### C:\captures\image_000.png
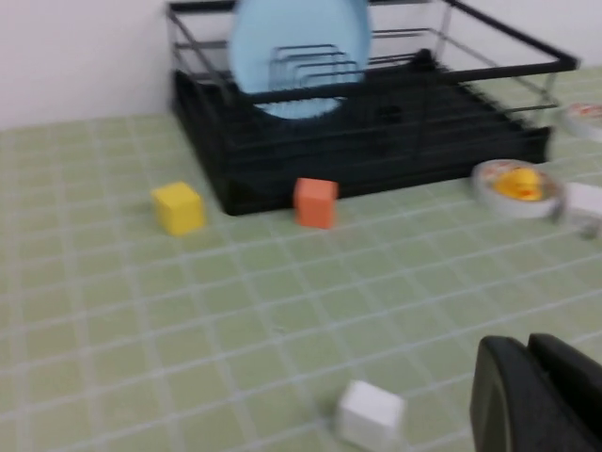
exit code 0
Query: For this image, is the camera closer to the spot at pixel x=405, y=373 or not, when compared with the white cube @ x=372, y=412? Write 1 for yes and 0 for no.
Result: 0
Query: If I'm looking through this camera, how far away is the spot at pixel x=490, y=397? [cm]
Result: 10.0 centimeters
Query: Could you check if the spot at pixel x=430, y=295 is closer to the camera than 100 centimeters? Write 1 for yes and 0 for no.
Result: 1
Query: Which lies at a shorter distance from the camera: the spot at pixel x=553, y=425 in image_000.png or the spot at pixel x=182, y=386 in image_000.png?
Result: The spot at pixel x=553, y=425 in image_000.png
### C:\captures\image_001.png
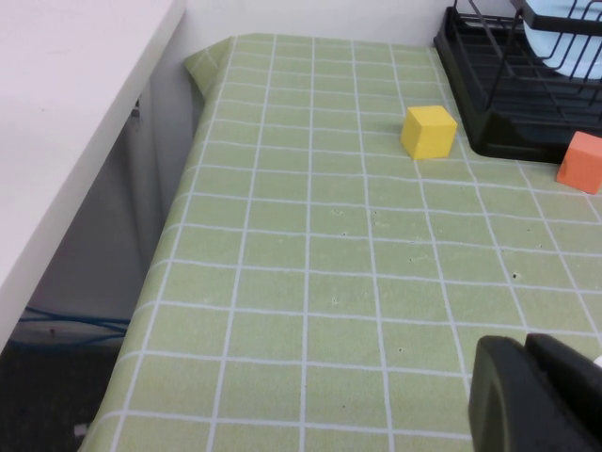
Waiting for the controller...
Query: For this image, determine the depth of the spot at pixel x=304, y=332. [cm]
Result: 36.3 centimeters
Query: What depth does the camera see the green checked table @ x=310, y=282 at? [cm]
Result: 40.0 centimeters
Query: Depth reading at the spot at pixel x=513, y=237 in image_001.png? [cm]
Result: 45.4 centimeters
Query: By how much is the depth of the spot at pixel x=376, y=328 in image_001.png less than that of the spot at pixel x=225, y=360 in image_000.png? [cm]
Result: 7.7 centimeters
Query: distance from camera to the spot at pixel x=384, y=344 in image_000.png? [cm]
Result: 46.5 centimeters
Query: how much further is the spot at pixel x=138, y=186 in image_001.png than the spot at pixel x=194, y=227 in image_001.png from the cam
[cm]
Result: 45.3 centimeters
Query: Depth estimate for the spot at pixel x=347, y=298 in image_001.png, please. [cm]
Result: 39.0 centimeters
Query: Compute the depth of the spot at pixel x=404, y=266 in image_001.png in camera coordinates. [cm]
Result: 41.9 centimeters
